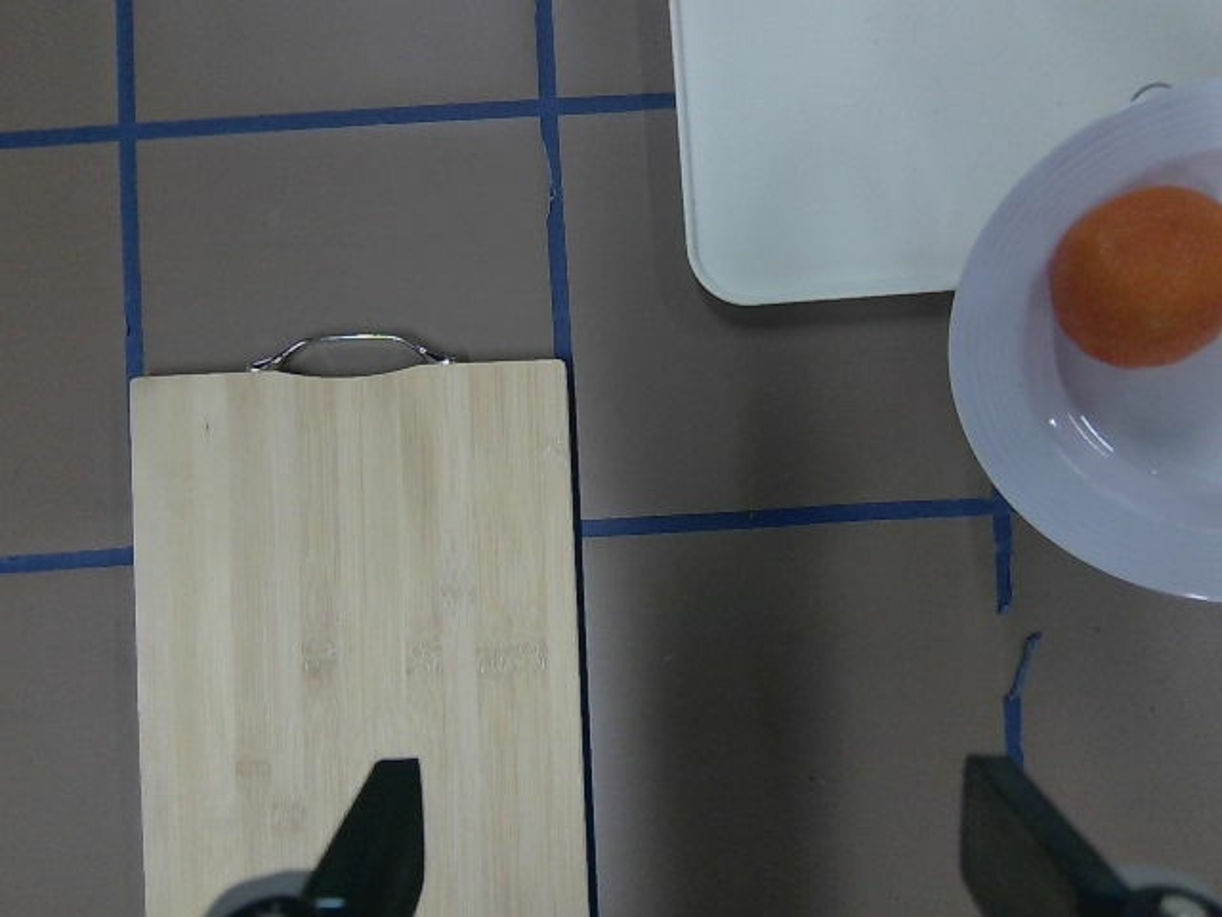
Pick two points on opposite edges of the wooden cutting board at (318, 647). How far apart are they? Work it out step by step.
Actual size ≈ 24.1 cm
Edges: (138, 654), (577, 637)
Size in pixels = √((577 − 138)² + (654 − 637)²) = 439 px
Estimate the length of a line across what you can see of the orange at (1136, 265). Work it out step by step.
Actual size ≈ 7.0 cm
Edges: (1136, 191), (1136, 365)
Size in pixels = 365 − 191 = 174 px
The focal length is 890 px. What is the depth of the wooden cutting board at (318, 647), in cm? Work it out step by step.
Depth = focal length × actual size / size in pixels = 890 × 24.1 / 439 = 48.9 cm
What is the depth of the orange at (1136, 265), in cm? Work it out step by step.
Depth = focal length × actual size / size in pixels = 890 × 7.0 / 174 = 35.8 cm
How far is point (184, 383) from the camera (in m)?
0.489
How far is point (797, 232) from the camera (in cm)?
49.4
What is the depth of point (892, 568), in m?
0.491
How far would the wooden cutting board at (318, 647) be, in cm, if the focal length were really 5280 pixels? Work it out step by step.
Depth = focal length × actual size / size in pixels = 5280 × 24.1 / 439 = 289.9 cm
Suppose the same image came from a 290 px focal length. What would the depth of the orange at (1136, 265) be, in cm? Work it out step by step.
Depth = focal length × actual size / size in pixels = 290 × 7.0 / 174 = 11.7 cm
